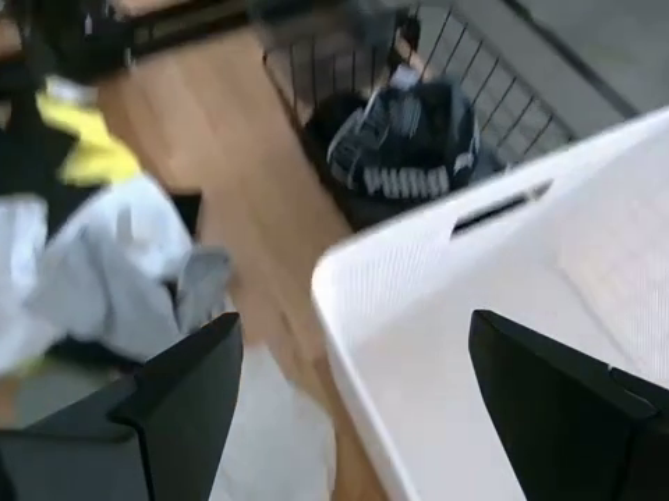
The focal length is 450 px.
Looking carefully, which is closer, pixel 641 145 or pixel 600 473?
pixel 600 473

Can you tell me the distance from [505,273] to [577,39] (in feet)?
6.69

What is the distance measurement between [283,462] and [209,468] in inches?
12.19

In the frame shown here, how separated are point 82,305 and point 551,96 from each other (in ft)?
6.36

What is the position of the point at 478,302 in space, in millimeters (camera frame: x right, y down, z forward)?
(143, 52, 452)

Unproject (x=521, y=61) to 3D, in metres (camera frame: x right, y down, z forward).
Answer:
(0.789, -0.797, 1.909)

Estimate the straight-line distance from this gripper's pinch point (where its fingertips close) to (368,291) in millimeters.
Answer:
195

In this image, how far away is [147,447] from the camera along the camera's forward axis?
2.29 inches

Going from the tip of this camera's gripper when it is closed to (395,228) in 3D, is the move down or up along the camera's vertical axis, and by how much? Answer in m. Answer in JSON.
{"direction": "up", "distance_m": 0.031}

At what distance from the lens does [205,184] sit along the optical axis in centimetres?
52.0

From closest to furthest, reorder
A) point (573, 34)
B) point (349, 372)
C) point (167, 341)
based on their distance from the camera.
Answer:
1. point (349, 372)
2. point (167, 341)
3. point (573, 34)

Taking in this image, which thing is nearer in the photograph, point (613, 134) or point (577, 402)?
point (577, 402)

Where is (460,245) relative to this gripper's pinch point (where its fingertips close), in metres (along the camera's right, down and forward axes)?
(0.082, -0.022, 0.211)

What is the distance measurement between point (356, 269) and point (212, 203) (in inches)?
11.41

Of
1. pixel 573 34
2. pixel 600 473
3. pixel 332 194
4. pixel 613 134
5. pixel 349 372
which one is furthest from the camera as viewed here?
pixel 573 34

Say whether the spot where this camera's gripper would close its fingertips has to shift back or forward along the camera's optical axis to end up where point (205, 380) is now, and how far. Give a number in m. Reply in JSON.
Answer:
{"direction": "back", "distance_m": 0.031}

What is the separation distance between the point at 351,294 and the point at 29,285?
265 mm

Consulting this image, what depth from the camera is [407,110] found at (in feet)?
1.36

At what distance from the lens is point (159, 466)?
0.203ft

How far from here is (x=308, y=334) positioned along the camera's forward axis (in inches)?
17.58

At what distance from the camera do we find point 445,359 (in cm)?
43.0

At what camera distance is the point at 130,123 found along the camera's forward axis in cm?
55.6

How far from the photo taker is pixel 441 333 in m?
0.44

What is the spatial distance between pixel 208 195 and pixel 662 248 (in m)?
0.44

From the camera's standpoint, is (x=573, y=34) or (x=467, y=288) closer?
(x=467, y=288)

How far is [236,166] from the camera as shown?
534mm

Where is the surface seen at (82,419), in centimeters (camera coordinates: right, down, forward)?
(-3.3, 2.2, 5.7)
